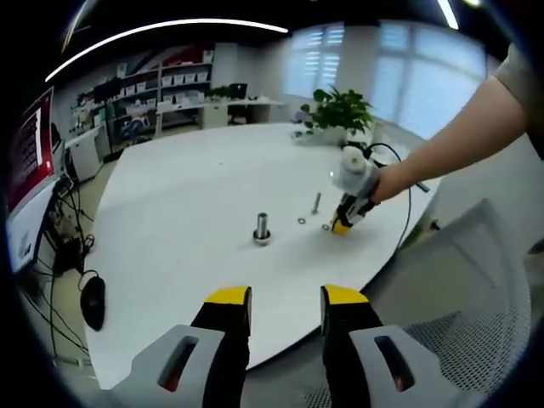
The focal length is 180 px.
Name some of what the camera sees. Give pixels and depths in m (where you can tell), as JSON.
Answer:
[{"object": "monitor", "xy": [31, 161]}, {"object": "upright threaded stud", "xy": [262, 228], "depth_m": 0.338}, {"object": "mouse", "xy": [92, 302]}, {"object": "white mesh chair", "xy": [477, 280]}, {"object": "potted plant", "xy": [340, 110], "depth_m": 0.833}, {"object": "round white table", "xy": [187, 221], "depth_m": 0.379}]

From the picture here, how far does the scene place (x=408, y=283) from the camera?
0.955 ft

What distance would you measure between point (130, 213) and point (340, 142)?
1086mm

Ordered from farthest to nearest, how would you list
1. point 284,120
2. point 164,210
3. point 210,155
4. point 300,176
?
1. point 284,120
2. point 210,155
3. point 300,176
4. point 164,210

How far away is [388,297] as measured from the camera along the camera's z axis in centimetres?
27.3

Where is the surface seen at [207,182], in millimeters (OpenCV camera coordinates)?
(-239, -78, 522)

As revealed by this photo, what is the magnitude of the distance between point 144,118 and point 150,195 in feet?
13.950

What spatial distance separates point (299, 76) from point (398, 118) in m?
2.350

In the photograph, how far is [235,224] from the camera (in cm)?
39.4

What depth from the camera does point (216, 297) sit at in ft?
0.284

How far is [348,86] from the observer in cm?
234.6

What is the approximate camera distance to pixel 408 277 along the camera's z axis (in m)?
0.304

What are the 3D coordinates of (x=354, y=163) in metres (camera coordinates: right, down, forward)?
(0.110, -0.068, 0.261)

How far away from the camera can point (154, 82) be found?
9.768 feet

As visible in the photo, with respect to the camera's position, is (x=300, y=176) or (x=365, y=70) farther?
(x=365, y=70)

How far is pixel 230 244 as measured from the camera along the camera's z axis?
0.349 m

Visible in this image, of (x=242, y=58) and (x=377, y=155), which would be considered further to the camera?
(x=242, y=58)

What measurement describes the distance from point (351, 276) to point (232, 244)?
24.6 centimetres
